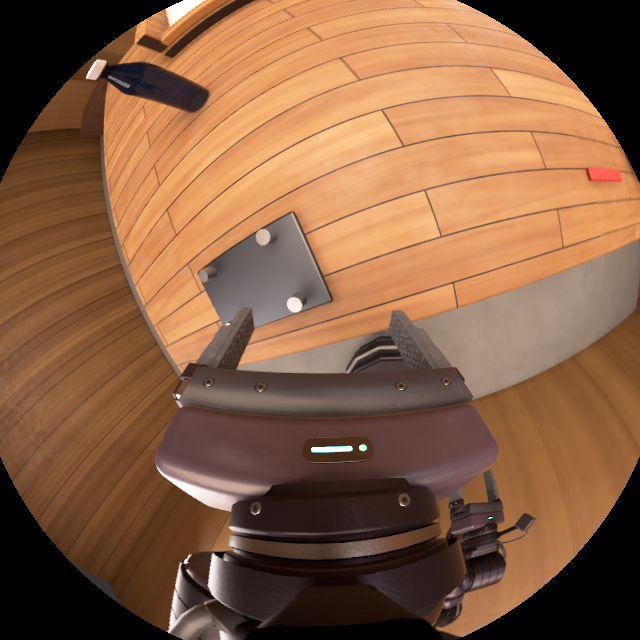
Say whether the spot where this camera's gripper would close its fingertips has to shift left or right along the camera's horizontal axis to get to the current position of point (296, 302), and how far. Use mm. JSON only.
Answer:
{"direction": "left", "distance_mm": 31}

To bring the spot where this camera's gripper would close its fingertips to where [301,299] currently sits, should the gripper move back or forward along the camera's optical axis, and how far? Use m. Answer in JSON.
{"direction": "forward", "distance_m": 0.094}

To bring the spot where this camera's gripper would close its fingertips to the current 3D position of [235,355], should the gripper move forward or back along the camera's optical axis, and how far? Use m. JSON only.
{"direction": "back", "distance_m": 0.044}

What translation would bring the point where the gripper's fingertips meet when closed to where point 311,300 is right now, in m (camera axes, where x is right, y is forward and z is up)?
(-0.013, 0.113, 0.026)

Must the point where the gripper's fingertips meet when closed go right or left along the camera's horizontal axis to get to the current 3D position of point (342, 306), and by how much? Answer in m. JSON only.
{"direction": "right", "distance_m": 0.028}

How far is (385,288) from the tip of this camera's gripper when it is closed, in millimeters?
128

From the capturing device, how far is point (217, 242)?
284mm

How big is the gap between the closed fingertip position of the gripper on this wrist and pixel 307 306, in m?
0.121

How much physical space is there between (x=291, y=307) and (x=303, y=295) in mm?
23

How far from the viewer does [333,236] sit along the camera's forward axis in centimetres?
24.3

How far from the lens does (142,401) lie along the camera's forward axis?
4.682 ft

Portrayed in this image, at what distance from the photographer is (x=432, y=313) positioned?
252 millimetres

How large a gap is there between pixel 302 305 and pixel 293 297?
15mm

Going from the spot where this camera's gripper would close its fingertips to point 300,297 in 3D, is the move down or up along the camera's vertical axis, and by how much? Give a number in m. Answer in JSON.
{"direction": "up", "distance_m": 0.028}

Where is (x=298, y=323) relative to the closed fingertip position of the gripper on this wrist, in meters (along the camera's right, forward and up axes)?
(-0.034, 0.144, -0.005)

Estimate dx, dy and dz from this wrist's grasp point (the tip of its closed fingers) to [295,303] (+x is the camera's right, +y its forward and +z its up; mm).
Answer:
(-32, 93, 20)

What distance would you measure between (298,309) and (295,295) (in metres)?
0.018

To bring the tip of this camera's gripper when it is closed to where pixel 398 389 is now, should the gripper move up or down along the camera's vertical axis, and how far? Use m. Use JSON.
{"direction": "down", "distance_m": 0.025}

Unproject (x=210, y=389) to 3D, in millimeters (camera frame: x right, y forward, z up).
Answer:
(-39, 65, -25)

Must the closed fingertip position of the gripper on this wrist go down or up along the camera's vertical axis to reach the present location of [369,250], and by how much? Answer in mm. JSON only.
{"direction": "up", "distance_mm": 84}
